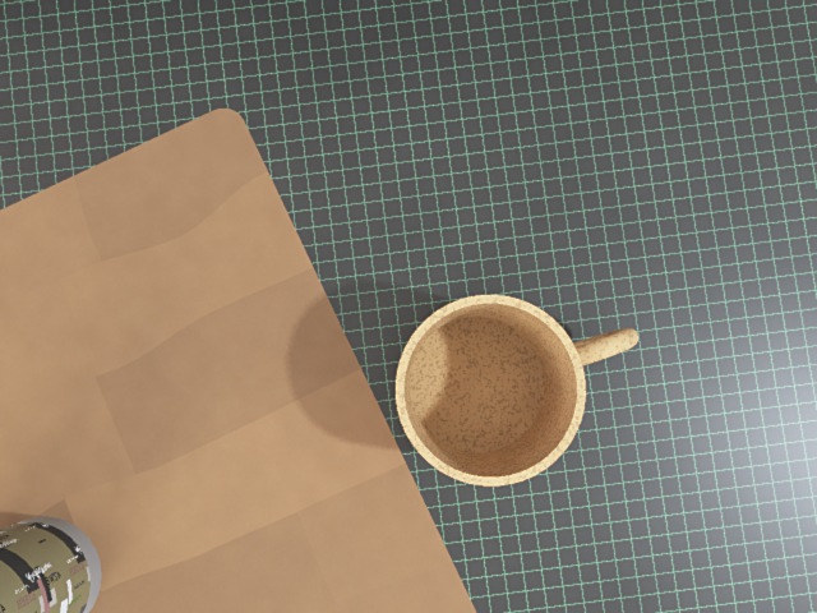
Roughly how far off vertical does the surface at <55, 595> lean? 0°
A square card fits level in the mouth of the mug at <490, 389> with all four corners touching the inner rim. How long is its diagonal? 8.3 cm
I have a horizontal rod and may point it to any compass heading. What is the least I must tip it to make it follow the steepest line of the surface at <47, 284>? 0°
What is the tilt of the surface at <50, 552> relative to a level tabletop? 90°
